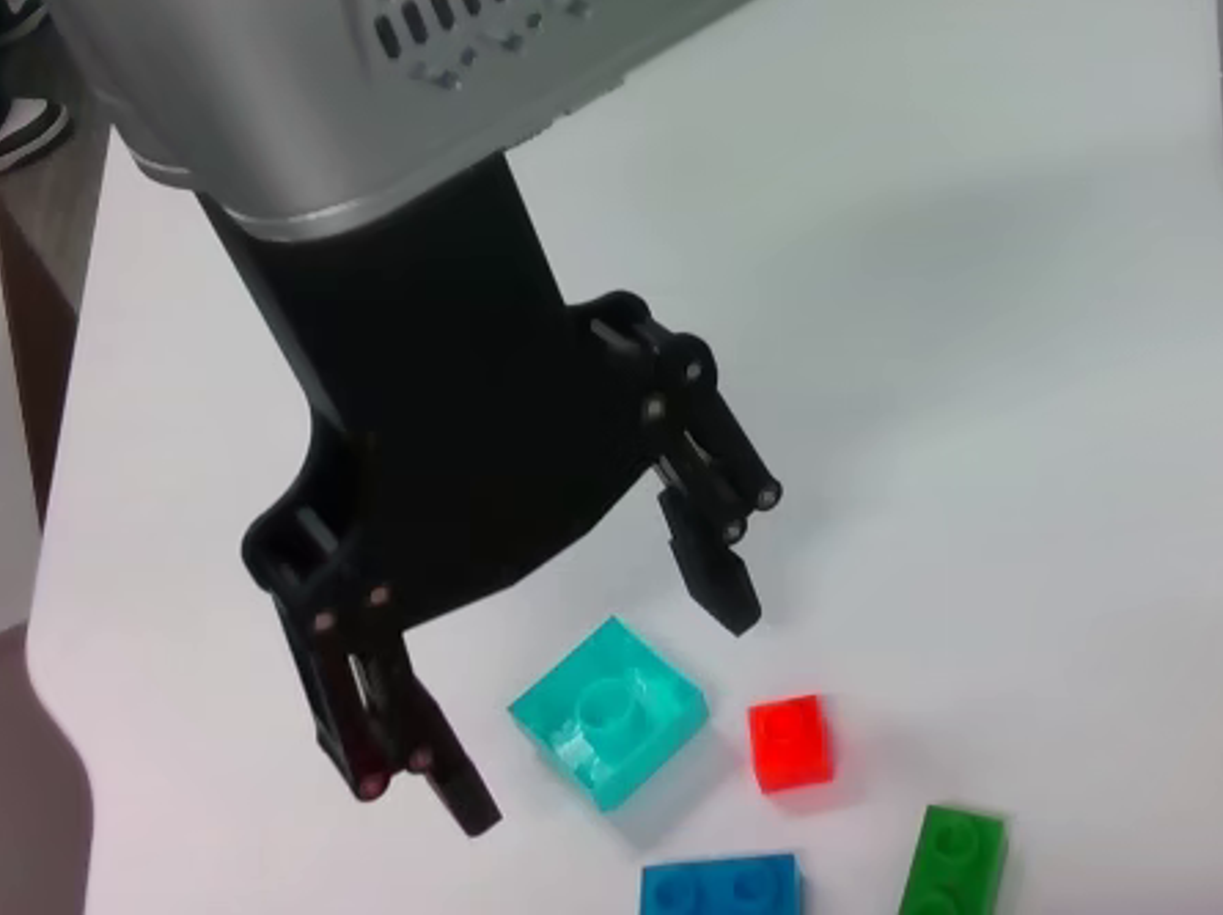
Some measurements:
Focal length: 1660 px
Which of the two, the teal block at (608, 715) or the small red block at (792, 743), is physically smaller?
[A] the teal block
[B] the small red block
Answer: B
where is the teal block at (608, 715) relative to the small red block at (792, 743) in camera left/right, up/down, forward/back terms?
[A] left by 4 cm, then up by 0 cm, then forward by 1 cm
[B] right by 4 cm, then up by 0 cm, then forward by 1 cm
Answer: A
